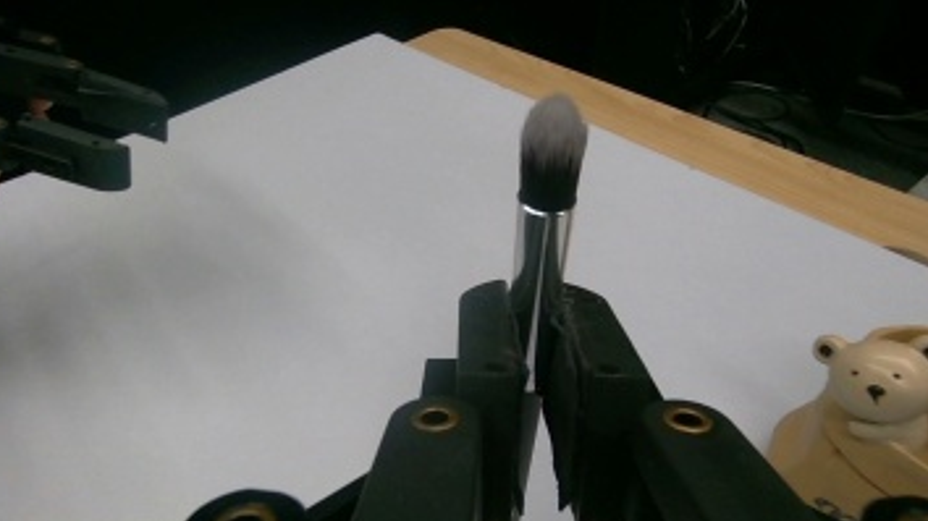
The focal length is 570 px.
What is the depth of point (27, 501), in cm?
27.0
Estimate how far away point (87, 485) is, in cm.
27.4
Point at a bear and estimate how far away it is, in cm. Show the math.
Pixel: (882, 370)
Edge pixels: (883, 341), (883, 441)
Size in the image = 441 - 341 = 100 px
Physical size ≈ 3.2 cm
Distance from the camera = focal length × physical size / size in the image = 570 × 3.2 / 100 = 18.2 cm
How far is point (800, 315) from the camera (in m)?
0.32
